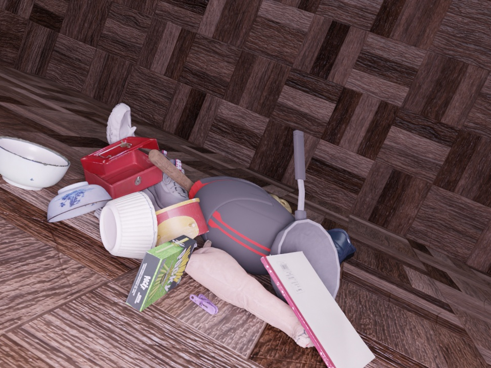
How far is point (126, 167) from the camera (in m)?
1.059
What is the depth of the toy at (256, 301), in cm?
80.1
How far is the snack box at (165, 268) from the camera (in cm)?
69.7
